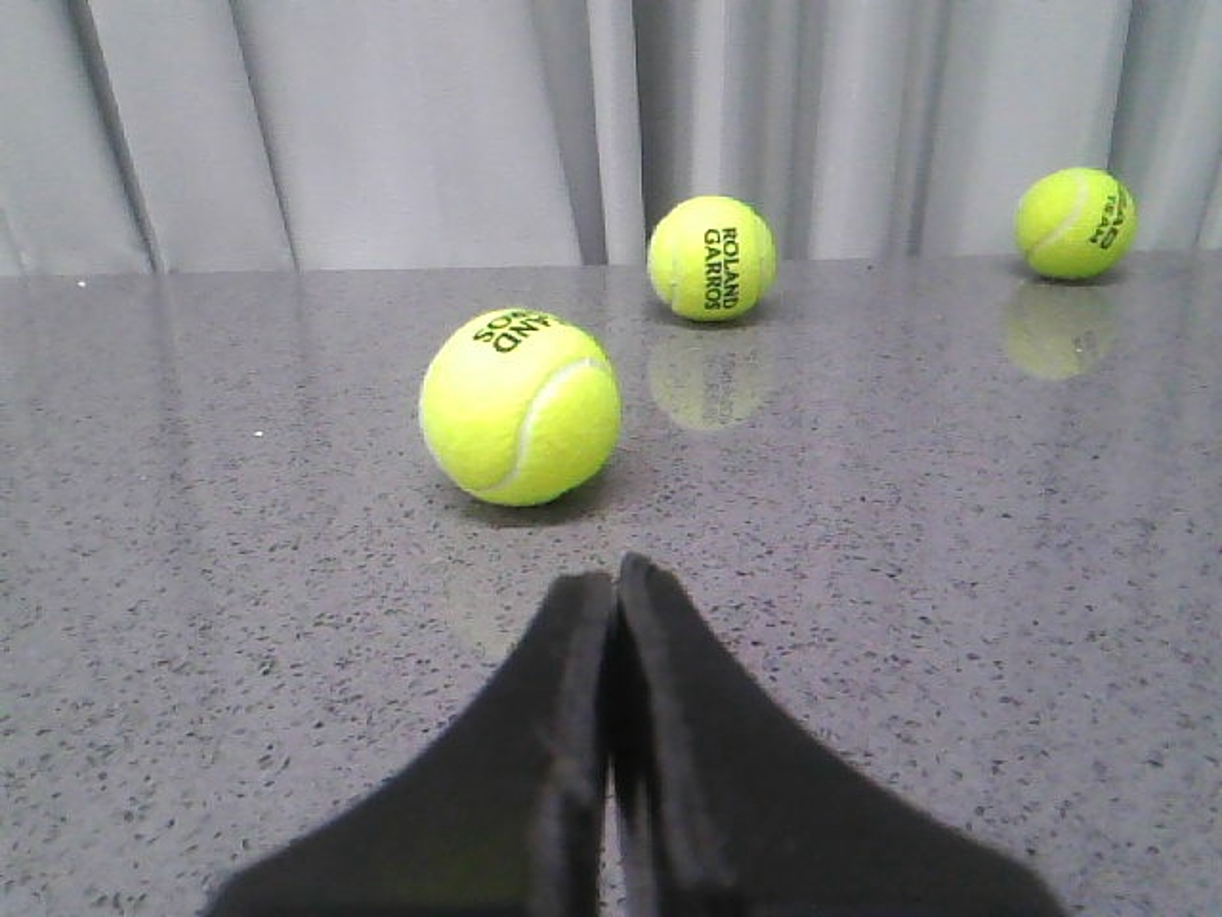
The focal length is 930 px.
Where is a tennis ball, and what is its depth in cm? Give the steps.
Location: (520, 392)
Edges: (450, 477), (591, 337)
Size in pixels = √((591 − 450)² + (477 − 337)²) = 199 px
Actual size ≈ 6.7 cm
Depth = focal length × actual size / size in pixels = 930 × 6.7 / 199 = 31.3 cm
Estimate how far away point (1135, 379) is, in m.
0.420
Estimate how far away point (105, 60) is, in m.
0.591
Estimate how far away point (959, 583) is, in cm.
27.9
